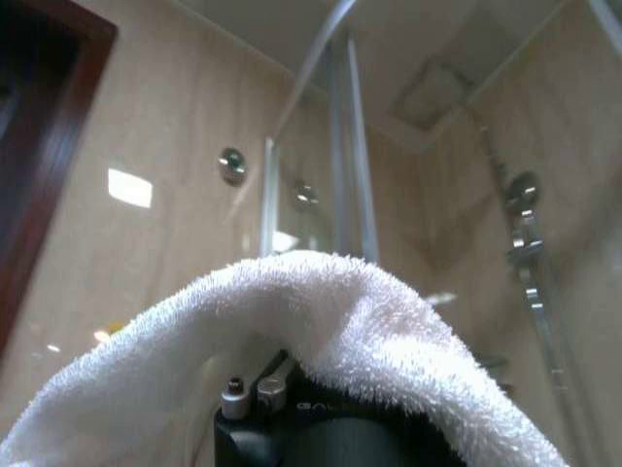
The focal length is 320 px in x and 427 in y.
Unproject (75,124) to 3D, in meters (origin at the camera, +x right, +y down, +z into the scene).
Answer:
(-0.639, -0.222, 0.833)

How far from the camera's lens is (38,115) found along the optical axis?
0.89 meters

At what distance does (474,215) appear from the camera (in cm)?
128.6

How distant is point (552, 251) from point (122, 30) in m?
1.50

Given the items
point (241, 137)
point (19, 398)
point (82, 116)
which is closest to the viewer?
point (19, 398)

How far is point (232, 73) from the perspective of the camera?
121.9 centimetres

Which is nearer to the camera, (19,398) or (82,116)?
(19,398)

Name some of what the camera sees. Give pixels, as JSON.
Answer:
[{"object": "towel", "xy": [321, 336]}]

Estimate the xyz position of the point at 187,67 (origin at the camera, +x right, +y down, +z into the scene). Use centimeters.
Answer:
(-45.3, -44.5, 111.1)

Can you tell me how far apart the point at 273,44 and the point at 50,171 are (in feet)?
2.80

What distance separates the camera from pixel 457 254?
1.32m

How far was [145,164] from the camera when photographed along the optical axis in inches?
35.81

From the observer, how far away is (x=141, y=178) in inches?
35.11

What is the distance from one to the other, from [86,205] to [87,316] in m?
0.21

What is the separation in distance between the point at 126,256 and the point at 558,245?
130.1 centimetres

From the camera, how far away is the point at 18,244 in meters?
0.68

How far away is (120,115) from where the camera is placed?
91.7 cm
